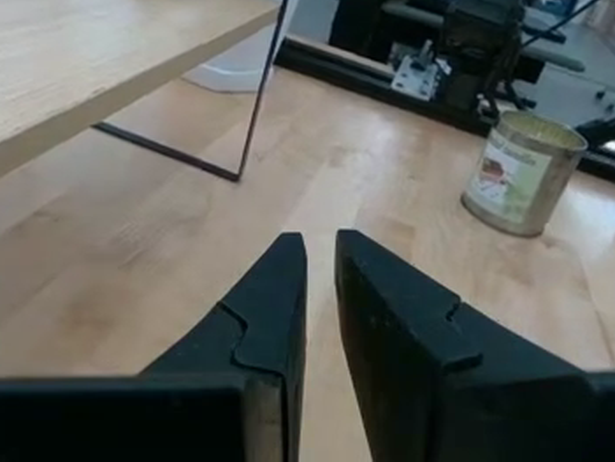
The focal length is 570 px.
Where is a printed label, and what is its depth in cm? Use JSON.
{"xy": [506, 181], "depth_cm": 48.0}
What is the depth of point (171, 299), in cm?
32.4
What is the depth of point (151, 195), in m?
0.413
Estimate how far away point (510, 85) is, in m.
0.739
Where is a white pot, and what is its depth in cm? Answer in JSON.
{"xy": [229, 74], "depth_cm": 61.9}
